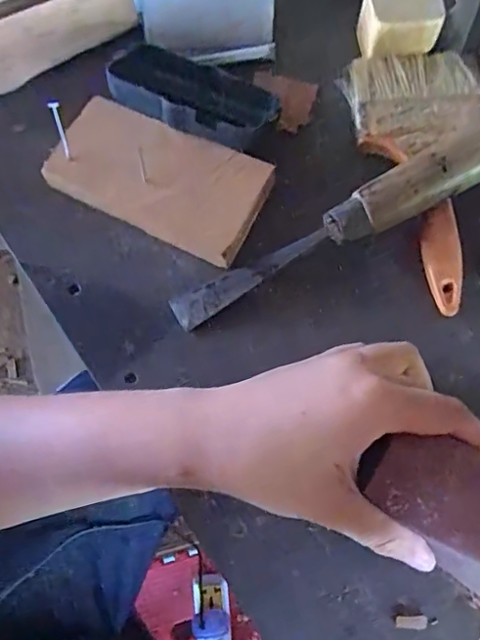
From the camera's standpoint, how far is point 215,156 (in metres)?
0.37

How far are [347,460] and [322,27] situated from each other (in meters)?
0.36

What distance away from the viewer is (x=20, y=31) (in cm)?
40.7

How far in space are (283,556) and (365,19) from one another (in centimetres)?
35.0

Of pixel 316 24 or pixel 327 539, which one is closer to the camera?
pixel 327 539

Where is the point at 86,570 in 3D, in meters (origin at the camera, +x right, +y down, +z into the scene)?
(-0.133, 0.217, 0.467)

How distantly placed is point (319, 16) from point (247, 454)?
14.40 inches

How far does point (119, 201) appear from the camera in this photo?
1.228 ft

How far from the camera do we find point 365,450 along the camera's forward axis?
0.26m

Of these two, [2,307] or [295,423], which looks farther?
[2,307]

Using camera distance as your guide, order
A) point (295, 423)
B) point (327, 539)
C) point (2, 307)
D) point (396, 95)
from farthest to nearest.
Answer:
point (2, 307), point (396, 95), point (327, 539), point (295, 423)

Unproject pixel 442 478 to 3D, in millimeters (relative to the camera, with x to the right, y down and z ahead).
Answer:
(97, 77, 259)

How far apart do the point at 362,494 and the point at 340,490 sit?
1.1 cm

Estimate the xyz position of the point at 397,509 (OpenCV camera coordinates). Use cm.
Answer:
(7.5, 9.1, 25.6)

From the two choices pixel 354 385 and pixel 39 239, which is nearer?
pixel 354 385

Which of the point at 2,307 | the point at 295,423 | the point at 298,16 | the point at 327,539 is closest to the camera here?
the point at 295,423

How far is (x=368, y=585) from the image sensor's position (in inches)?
11.12

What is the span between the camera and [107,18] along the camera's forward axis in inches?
16.66

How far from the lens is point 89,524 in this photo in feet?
1.54

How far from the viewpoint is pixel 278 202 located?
0.39 meters

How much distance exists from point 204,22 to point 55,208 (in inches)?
6.88

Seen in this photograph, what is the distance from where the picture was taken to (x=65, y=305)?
14.17 inches

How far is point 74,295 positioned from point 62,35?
0.604 feet
